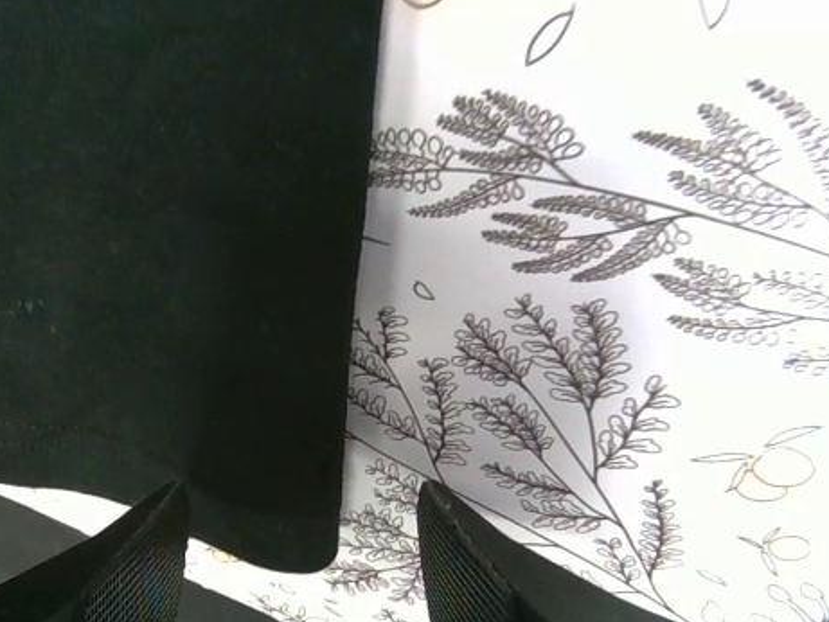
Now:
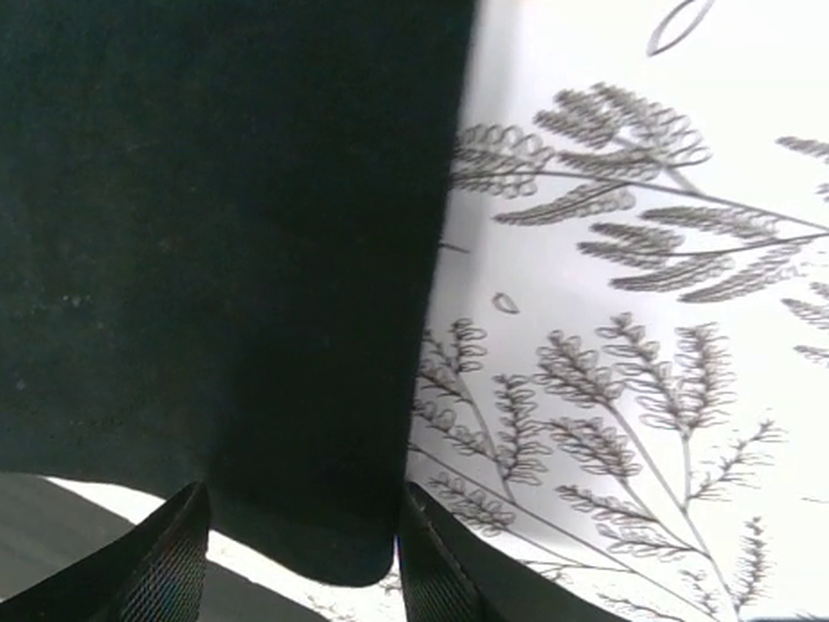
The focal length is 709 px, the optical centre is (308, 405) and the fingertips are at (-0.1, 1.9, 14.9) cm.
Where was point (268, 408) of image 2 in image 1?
[215, 402]
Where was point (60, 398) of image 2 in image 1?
[13, 402]
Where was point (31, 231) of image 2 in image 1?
out of view
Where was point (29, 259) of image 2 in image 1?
out of view
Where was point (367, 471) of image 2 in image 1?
[314, 460]
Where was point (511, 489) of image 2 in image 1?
[441, 471]
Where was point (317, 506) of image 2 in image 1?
[264, 498]
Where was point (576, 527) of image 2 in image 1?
[502, 505]
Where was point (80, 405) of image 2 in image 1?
[32, 409]
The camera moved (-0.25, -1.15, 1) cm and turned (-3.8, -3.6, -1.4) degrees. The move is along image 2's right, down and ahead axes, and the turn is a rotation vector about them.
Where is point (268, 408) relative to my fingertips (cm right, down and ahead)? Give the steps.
Same point in image 1: (215, 402)
Lens distortion: small
Without the rotation = (215, 402) rotated by (3.8, 3.6, 1.4) degrees = (261, 353)
Shift in y = 353 - 408 = -55 px
Pixels from centre = 353 - 405 = -52 px
Depth = (focal length * move down - pixels from centre * move ahead) / shift = (709 * (-1.15) - (-52) * 1) / (-55) = (-815.35 - (-52)) / (-55) = -763.35 / (-55) = 13.9 cm
Right of the camera = (x - centre x) * depth / focal length = (268 - 308) * 13.9 / 709 = -0.8 cm
Down from the camera = (y - centre y) * depth / focal length = (408 - 405) * 13.9 / 709 = 0.1 cm
From the fingertips = (right, down, depth) - fingertips = (-0.8, 0.1, 13.9) - (-0.1, 1.9, 14.9) = (-0.7, -1.8, -1.0) cm
Between the fingers? no
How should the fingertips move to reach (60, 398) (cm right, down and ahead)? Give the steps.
Same point in image 1: (13, 402)
Lens distortion: small
Without the rotation = (13, 402) rotated by (3.8, 3.6, 1.4) degrees = (64, 349)
Shift in y = 349 - 398 = -49 px
Pixels from centre = 349 - 405 = -56 px
Depth = (focal length * move down - pixels from centre * move ahead) / shift = (709 * (-1.15) - (-56) * 1) / (-49) = (-815.35 - (-56)) / (-49) = -759.35 / (-49) = 15.5 cm
Right of the camera = (x - centre x) * depth / focal length = (60 - 308) * 15.5 / 709 = -5.4 cm
Down from the camera = (y - centre y) * depth / focal length = (398 - 405) * 15.5 / 709 = -0.2 cm
From the fingertips = (right, down, depth) - fingertips = (-5.4, -0.2, 15.5) - (-0.1, 1.9, 14.9) = (-5.3, -2.1, 0.6) cm
Between the fingers? no
